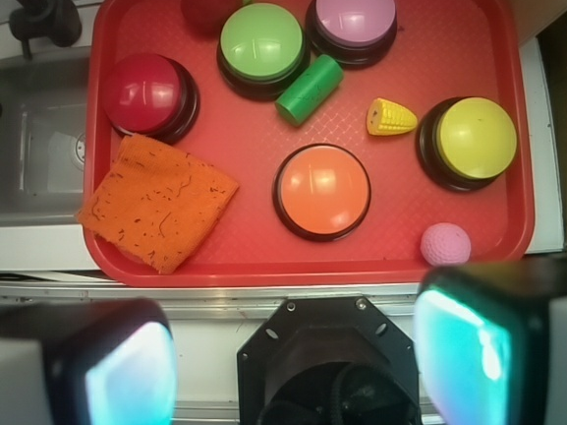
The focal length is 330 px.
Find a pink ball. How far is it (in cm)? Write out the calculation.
Pixel: (446, 244)
Opposite edges: (420, 244), (471, 244)
Apparent span = 471 - 420 = 51 px
True span ≈ 4.1 cm
Depth = focal length × true span / apparent span = 330 × 4.1 / 51 = 26.5 cm
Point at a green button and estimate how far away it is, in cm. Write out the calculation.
Pixel: (262, 44)
Opposite edges: (219, 43), (305, 43)
Apparent span = 305 - 219 = 86 px
True span ≈ 7.4 cm
Depth = focal length × true span / apparent span = 330 × 7.4 / 86 = 28.4 cm
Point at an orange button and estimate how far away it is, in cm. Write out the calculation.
Pixel: (322, 188)
Opposite edges: (275, 185), (369, 200)
Apparent span = √((369 - 275)² + (200 - 185)²) = 95 px
True span ≈ 8.0 cm
Depth = focal length × true span / apparent span = 330 × 8.0 / 95 = 27.8 cm
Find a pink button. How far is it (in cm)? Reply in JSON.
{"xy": [354, 10], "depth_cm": 27.7}
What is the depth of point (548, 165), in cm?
31.1
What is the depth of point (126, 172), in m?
0.284
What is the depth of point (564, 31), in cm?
29.0
